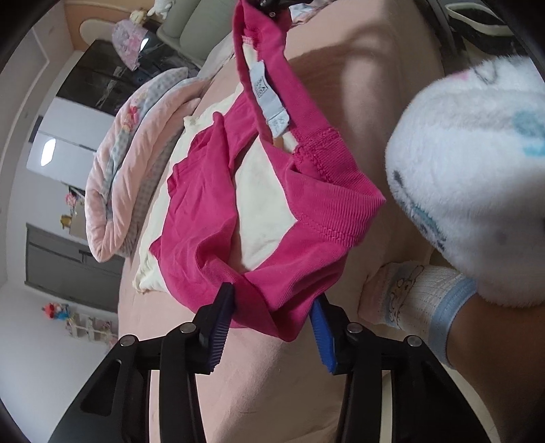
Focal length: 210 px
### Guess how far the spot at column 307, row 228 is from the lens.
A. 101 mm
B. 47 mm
A. 101 mm

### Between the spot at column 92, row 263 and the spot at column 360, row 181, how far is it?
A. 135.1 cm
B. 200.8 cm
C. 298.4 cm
C. 298.4 cm

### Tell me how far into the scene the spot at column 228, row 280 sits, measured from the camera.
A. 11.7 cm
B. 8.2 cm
A. 11.7 cm

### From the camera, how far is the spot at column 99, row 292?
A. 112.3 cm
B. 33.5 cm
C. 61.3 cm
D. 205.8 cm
D. 205.8 cm

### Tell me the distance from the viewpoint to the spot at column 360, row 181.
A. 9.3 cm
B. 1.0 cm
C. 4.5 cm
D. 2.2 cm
A. 9.3 cm

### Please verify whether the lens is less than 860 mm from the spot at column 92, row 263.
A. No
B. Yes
A. No

